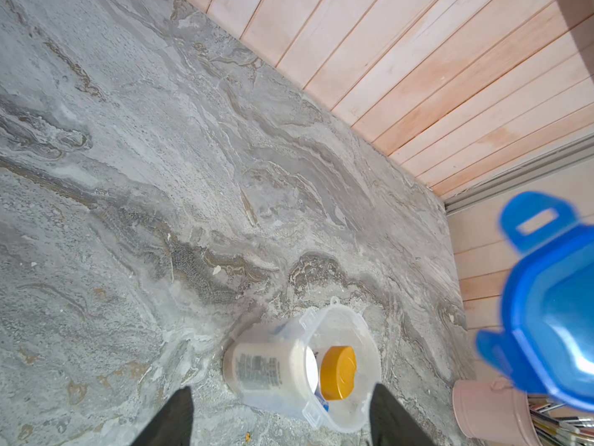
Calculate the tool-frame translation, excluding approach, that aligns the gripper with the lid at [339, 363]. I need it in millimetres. 43 millimetres to the right, then 80 millimetres down
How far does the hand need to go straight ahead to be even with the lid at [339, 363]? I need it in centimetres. approx. 8.1 centimetres
